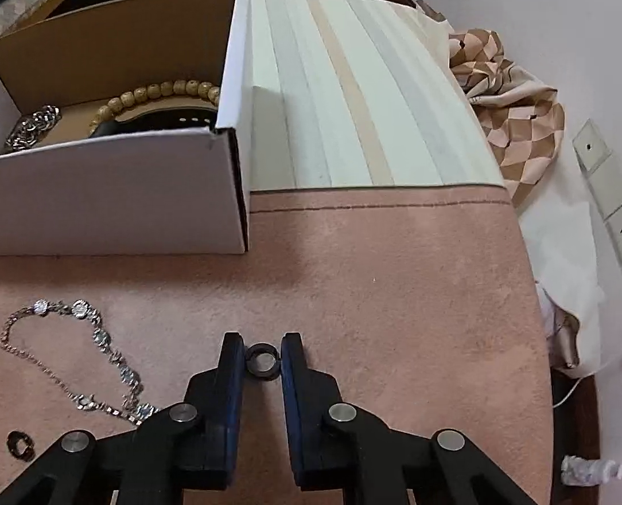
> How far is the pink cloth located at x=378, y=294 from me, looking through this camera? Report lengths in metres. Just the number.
0.144
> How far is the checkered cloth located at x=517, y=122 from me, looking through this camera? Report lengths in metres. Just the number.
0.541
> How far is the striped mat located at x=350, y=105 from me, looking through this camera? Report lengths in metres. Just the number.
0.198
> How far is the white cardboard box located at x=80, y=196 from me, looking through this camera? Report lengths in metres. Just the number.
0.100
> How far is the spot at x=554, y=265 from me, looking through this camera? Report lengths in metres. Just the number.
0.453
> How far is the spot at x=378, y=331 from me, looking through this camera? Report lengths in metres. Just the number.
0.137
